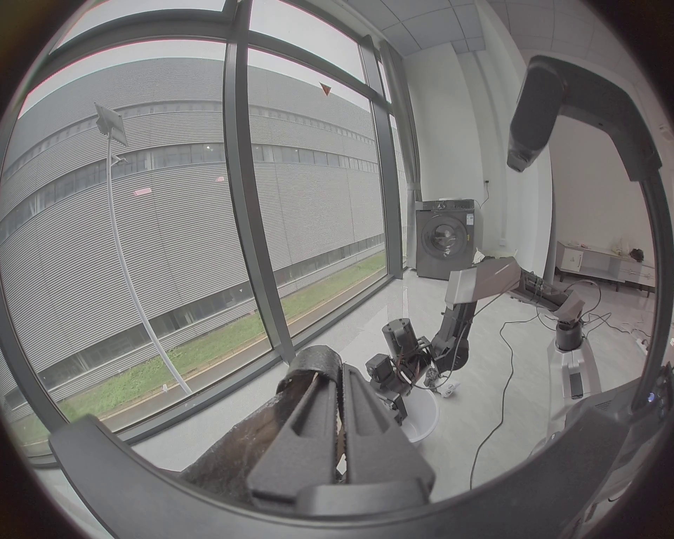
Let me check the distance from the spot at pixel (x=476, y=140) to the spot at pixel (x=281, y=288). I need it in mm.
approx. 2429 millimeters
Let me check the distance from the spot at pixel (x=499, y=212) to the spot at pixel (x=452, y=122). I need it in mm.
approx. 1197 millimeters
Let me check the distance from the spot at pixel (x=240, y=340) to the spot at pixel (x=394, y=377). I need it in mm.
approx. 925 millimeters
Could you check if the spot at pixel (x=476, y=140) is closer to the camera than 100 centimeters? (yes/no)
no
